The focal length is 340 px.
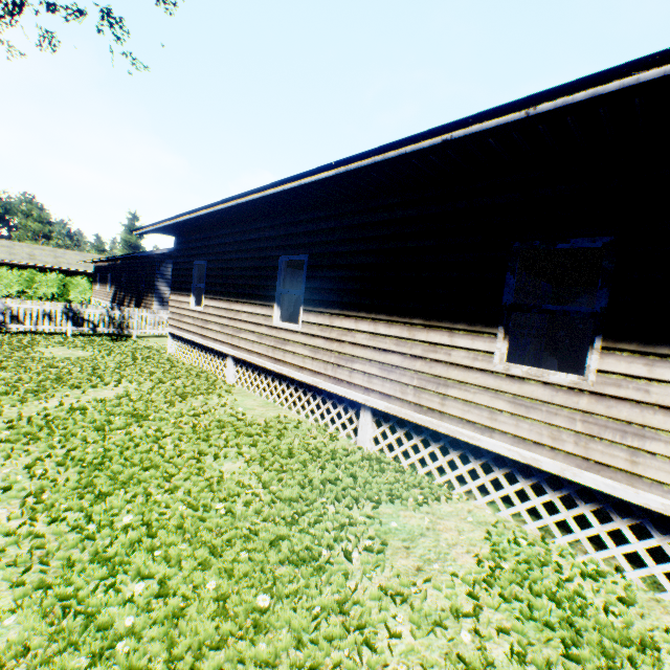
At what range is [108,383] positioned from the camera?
7.95m

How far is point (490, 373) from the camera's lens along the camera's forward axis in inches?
169

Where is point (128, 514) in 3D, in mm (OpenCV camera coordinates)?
(-2141, 1859, 3469)

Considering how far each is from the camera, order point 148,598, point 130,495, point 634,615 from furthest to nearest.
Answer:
point 130,495 > point 634,615 > point 148,598

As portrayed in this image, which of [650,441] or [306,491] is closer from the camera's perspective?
[650,441]

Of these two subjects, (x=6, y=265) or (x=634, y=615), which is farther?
(x=6, y=265)

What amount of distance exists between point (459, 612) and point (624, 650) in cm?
122

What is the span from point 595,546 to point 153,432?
6.36 metres

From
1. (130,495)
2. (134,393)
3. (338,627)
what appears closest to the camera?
(338,627)

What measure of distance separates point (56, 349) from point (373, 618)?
13478 mm

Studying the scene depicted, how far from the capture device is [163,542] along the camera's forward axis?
10.2 feet

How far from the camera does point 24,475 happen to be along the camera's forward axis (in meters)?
4.07

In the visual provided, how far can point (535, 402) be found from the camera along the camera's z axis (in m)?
3.93

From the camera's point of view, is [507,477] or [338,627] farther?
[507,477]

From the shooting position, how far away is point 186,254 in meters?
11.7

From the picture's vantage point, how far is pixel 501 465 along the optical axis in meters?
4.27

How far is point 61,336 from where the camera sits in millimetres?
14055

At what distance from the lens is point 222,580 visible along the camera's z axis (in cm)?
277

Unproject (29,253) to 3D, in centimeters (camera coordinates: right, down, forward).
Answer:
(-3222, -857, 3538)

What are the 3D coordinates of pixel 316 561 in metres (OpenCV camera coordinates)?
(-0.17, 2.16, 3.19)

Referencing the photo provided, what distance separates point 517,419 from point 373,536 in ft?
7.17

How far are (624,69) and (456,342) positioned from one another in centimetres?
303

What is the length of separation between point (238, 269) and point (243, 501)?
6.58m
